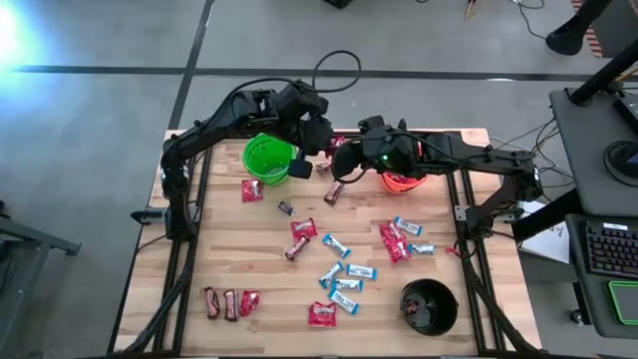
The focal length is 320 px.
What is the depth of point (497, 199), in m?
0.788
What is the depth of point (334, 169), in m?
0.640
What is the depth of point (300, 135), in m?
0.671
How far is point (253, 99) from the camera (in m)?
0.597
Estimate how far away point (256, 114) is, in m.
0.581
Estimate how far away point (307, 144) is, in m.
0.662
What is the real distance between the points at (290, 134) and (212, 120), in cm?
15.5
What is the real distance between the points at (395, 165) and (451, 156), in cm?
9.7
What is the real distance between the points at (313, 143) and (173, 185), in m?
0.319
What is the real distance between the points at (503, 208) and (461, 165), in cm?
31.3
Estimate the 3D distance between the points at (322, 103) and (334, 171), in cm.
16.6
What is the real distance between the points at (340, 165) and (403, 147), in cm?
13.2
